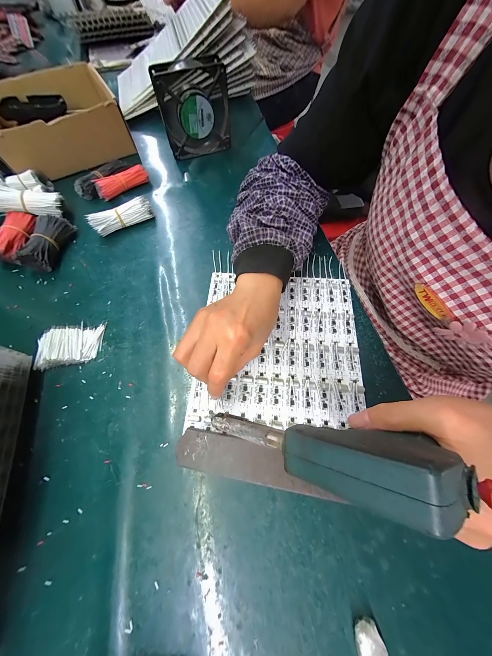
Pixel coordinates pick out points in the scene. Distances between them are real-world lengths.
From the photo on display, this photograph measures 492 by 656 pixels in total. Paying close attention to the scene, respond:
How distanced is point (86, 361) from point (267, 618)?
11.96 inches

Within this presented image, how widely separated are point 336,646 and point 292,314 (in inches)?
11.45

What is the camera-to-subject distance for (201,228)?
36.1 centimetres

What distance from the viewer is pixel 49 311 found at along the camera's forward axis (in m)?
0.300

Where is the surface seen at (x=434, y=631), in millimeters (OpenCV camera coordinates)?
(147, 237, 169)

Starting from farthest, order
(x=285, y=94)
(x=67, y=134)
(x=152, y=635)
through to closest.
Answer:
(x=285, y=94) > (x=67, y=134) > (x=152, y=635)

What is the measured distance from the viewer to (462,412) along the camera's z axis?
135 mm

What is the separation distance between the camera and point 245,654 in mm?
166

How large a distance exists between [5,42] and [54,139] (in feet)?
3.305

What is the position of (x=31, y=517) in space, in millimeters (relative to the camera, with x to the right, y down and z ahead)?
(-201, 178, 203)

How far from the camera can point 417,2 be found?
144mm

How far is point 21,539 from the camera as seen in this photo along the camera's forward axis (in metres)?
0.196

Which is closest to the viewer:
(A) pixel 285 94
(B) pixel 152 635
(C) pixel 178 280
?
(B) pixel 152 635

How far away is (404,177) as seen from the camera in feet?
0.619

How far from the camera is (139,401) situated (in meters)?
0.249

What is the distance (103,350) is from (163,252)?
6.63 inches

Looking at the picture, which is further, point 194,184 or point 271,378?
point 194,184

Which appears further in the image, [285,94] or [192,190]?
[285,94]

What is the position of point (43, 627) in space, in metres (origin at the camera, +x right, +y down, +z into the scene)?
(-0.163, 0.241, 0.174)

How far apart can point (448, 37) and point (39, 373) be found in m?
0.476

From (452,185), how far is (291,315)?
0.181 metres

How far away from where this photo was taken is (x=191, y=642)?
169 millimetres

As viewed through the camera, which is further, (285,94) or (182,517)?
(285,94)
